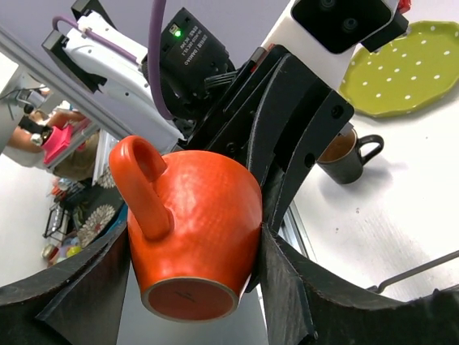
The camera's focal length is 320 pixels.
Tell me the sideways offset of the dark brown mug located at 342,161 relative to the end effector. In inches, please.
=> 7.7 inches to the right
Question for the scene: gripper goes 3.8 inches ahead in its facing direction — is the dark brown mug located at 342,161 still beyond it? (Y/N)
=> Y
